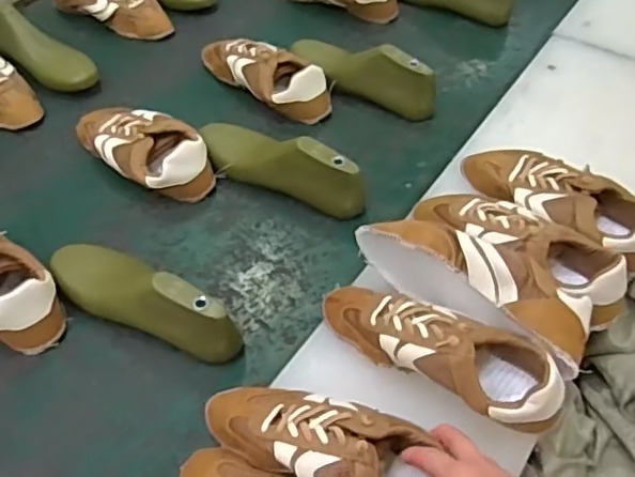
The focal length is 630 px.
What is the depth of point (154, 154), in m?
0.843
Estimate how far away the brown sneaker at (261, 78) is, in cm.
98.0
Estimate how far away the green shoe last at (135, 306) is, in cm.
71.3
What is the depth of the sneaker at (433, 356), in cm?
61.7
